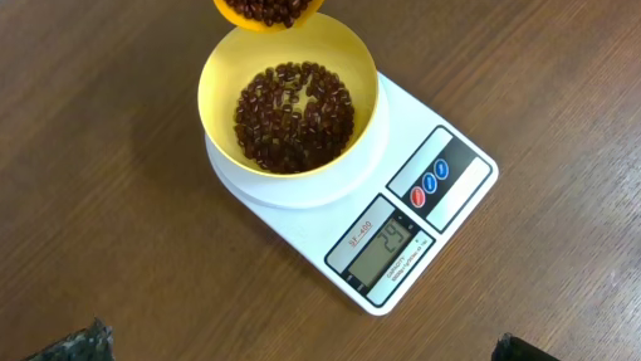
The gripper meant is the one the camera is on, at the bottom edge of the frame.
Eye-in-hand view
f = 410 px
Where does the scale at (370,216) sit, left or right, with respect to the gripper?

Right, as far as I can tell.

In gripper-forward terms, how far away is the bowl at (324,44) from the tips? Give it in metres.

0.248 m from the fingertips.

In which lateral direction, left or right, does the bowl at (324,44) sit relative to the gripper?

From what I can see, right.

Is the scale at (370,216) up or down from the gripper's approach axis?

Move the gripper down.

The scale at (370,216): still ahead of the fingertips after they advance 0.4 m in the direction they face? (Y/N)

N.

